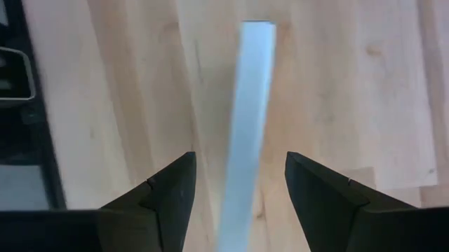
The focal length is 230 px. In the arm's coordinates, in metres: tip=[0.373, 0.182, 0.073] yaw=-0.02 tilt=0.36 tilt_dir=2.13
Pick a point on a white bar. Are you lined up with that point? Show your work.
White bar: pixel (247, 119)
Spot straight below the gripper: (243, 164)
Gap right in the picture ~ 0.003 m
Gap up in the picture ~ 0.022 m
Picture right, in the arm's axes = (cos(yaw), sin(yaw)) = (cos(-0.02), sin(-0.02)) = (1.000, -0.020)
Picture up, in the arm's axes = (-sin(yaw), cos(yaw)) = (0.020, 1.000)
Move = gap right * picture right + gap up * picture up = 0.003 * (1.000, -0.020) + 0.022 * (0.020, 1.000) = (0.003, 0.022) m
Target = tip + move = (0.373, 0.182) + (0.003, 0.022) = (0.376, 0.204) m
Distance to move = sqrt(0.003**2 + 0.022**2) = 0.022 m
Lined up (within 0.02 m)? 0.022 >= 0.02, so no
